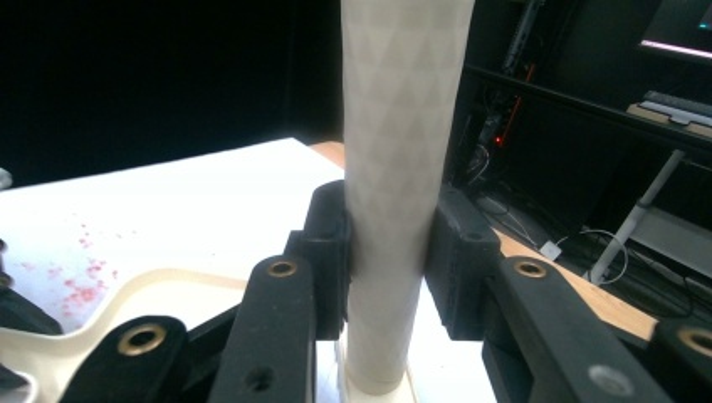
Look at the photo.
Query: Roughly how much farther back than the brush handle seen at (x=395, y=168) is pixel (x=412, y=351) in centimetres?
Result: about 20.1 cm
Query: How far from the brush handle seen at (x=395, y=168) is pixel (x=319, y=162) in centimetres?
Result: about 46.1 cm
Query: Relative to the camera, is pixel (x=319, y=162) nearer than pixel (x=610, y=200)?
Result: yes
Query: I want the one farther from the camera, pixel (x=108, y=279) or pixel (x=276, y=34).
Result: pixel (x=276, y=34)
